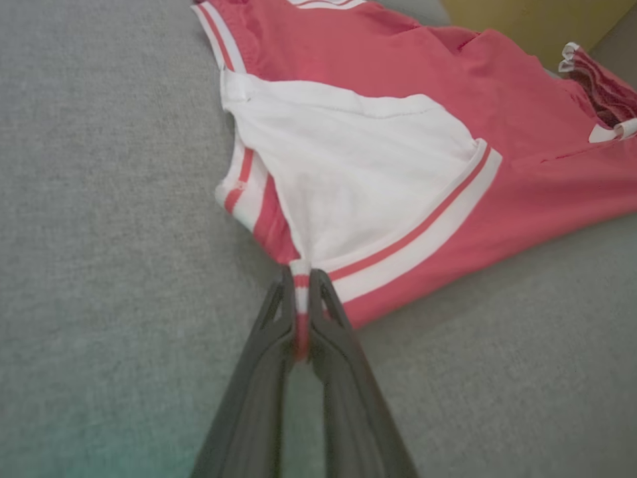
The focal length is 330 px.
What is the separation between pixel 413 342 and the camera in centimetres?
13.3

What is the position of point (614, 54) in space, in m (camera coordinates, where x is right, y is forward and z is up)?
(0.655, 0.731, 0.409)

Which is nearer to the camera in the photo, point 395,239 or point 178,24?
point 395,239

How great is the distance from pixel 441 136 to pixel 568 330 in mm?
129

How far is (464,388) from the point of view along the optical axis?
0.13m

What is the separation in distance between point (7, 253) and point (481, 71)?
34.2cm

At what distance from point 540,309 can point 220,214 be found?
17.2 cm

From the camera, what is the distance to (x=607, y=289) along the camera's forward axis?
0.21 meters

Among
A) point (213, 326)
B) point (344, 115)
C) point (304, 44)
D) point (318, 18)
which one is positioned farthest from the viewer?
point (318, 18)

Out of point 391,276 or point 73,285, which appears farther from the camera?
point 391,276

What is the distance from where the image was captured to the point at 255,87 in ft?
0.54

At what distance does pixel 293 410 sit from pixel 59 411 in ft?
0.22

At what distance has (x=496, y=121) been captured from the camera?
242mm

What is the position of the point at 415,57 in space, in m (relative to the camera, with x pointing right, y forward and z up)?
(0.074, 0.256, 0.139)

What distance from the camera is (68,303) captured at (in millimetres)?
91

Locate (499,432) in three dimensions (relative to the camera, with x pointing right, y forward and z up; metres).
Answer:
(0.075, 0.132, -0.080)

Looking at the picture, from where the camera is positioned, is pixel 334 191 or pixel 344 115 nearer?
pixel 334 191

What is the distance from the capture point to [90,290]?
0.10m

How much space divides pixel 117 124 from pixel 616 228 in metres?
0.35

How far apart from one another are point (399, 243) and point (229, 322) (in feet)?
0.25

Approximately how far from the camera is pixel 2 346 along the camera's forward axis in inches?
3.15

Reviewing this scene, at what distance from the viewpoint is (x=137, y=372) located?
0.295 feet

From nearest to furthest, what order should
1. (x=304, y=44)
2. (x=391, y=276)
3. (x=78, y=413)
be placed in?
(x=78, y=413) < (x=391, y=276) < (x=304, y=44)
